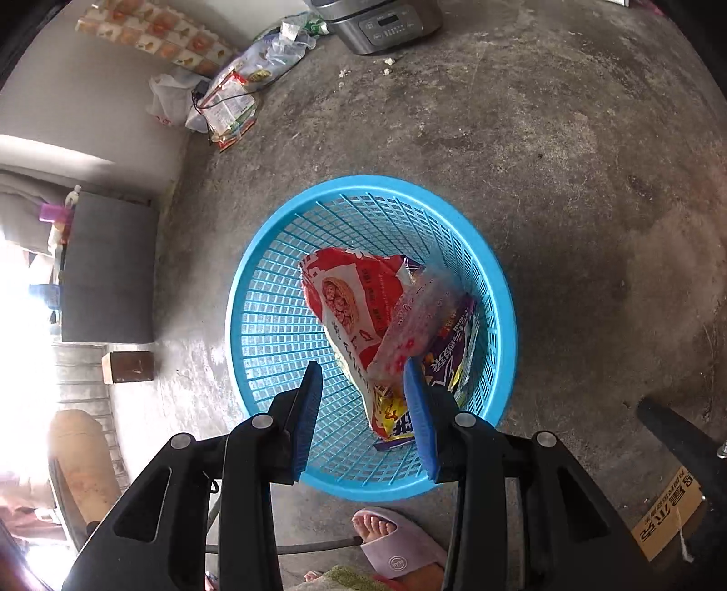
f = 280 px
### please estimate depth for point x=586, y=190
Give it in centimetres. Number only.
27.0

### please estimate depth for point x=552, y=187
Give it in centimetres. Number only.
29.7

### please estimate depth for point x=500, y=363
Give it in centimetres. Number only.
13.9

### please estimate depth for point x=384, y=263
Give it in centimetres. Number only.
27.0

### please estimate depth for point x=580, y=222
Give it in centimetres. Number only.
27.7

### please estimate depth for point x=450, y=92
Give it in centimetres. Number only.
37.2

